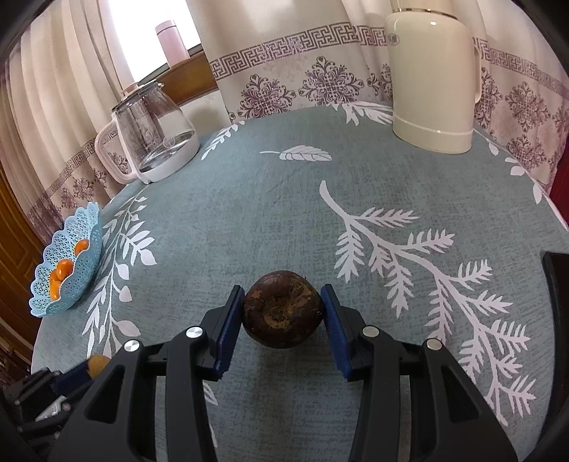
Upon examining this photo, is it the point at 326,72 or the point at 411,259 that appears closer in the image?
the point at 411,259

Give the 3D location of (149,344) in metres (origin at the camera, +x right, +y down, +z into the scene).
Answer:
(-0.109, 0.090, 0.138)

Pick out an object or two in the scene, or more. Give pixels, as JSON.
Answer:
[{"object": "basket", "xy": [89, 256]}]

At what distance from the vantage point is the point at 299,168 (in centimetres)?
23.8

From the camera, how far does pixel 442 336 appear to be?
9.0 cm

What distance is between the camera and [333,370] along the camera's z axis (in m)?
0.101

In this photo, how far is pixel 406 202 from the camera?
0.165 metres

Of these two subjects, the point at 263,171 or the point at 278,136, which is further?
the point at 278,136

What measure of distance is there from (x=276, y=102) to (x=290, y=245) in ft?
1.395

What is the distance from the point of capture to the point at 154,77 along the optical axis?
0.502 meters

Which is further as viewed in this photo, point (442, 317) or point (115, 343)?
point (115, 343)

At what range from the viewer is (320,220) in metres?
0.178

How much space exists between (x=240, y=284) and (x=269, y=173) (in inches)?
5.62

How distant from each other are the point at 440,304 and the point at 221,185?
25.8 centimetres

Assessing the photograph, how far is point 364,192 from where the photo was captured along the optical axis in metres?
0.185

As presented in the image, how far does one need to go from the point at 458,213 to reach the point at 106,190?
0.935 meters

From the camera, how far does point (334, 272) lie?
14.3 cm

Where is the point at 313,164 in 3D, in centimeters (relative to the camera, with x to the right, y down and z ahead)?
(3.4, -7.9, 23.8)
